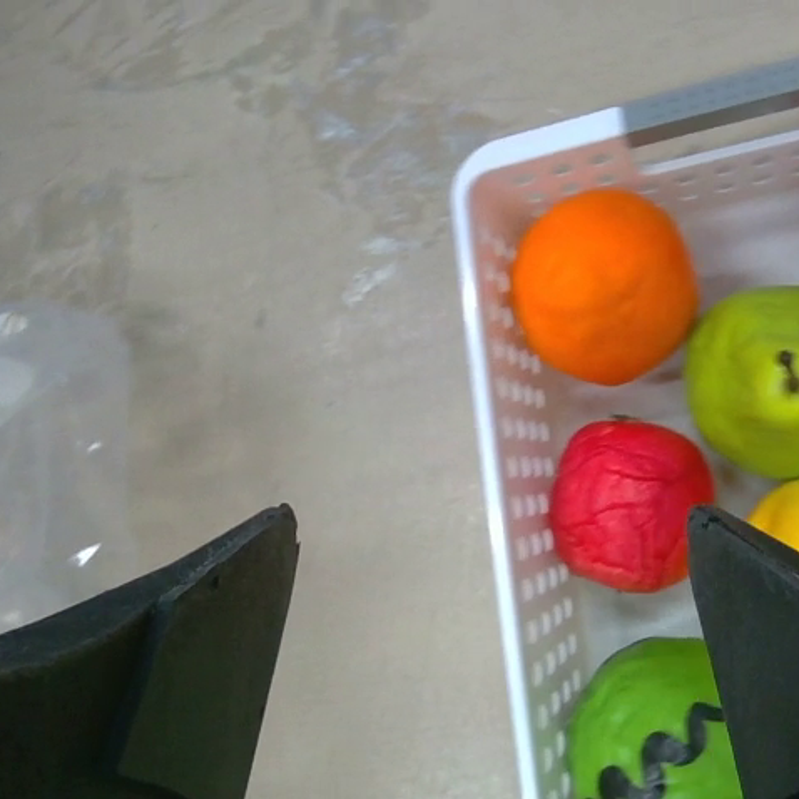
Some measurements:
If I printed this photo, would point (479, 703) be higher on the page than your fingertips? no
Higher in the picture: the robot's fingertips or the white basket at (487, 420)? the white basket at (487, 420)
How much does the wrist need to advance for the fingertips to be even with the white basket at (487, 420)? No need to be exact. ~9 cm
